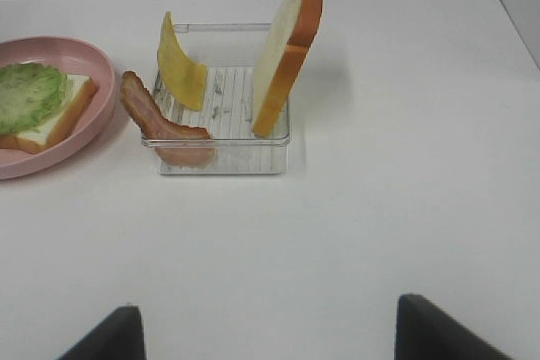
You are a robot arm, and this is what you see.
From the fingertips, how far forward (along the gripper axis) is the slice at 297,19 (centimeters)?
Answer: Roughly 32.5 cm.
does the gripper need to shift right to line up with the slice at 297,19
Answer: yes
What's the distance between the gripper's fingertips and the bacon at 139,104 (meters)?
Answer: The fingertips are 0.352 m from the bacon at 139,104.
